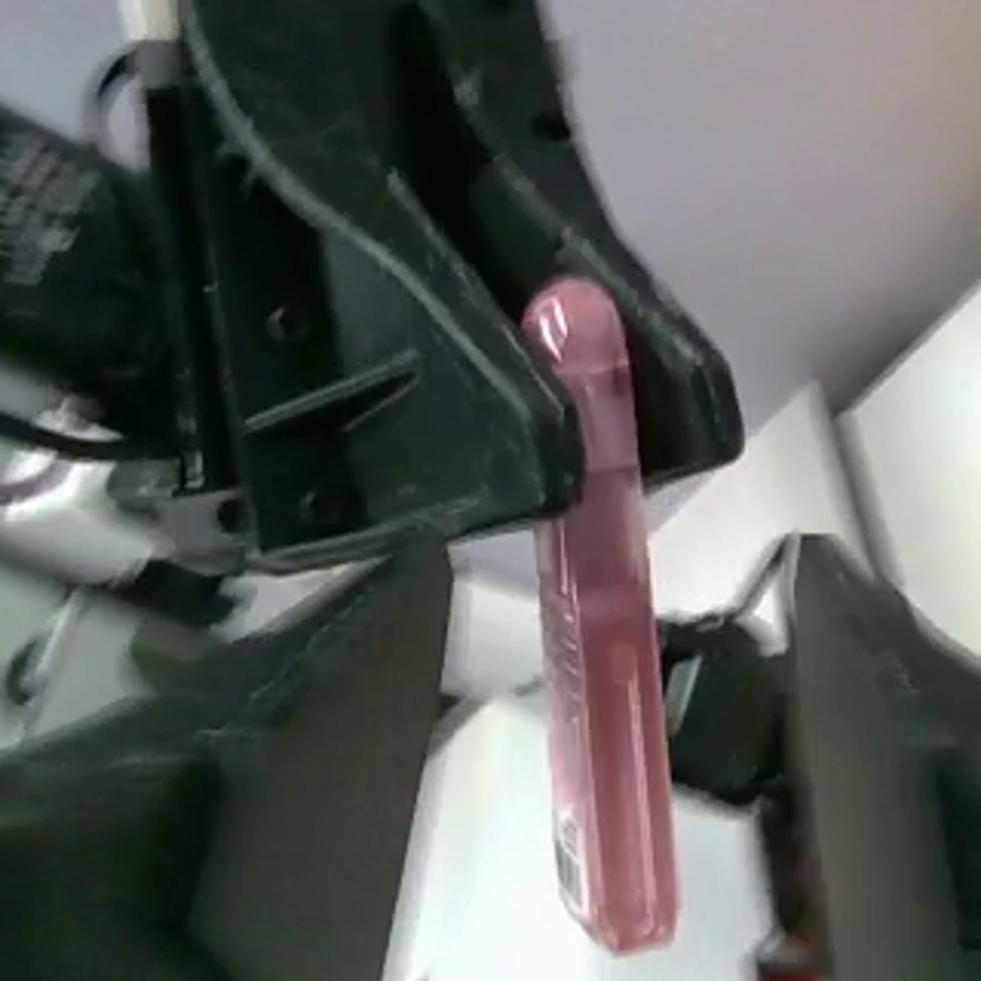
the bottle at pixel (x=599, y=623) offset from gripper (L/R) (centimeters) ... 0.2 left
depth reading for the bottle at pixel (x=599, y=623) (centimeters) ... 14.4
